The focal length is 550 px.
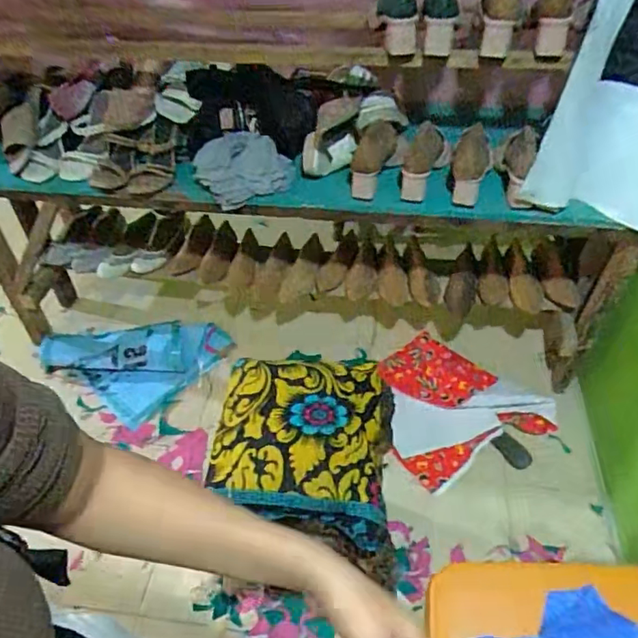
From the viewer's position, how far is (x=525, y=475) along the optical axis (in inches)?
51.95

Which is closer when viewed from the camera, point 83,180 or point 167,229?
point 83,180

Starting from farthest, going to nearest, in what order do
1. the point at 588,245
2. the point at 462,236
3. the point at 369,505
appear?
the point at 462,236 → the point at 588,245 → the point at 369,505

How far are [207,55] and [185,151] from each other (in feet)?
0.681

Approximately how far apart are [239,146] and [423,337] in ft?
2.424

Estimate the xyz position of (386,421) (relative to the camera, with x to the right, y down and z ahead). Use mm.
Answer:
(137, 207, 1099)

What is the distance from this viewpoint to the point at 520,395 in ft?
4.734

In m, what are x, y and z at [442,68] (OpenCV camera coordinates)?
(0.224, -0.452, 0.986)

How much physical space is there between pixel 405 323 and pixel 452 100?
1.967ft

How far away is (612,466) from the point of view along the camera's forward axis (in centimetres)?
131.2

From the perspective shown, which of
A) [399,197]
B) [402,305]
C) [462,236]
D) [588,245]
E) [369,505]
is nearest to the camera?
[369,505]

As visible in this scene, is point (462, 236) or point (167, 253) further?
point (462, 236)

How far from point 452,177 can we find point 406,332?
0.623 meters

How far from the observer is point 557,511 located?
1271mm

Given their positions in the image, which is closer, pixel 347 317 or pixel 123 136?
pixel 123 136

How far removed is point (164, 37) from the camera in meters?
1.181

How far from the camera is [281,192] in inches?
45.07

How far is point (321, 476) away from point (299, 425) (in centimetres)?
9.6

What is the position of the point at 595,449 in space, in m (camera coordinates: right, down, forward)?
(0.679, 0.322, 1.344)

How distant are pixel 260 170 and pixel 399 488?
2.604ft

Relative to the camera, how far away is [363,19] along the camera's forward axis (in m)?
1.052

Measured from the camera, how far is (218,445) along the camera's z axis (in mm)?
832

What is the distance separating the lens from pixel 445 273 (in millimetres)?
1468
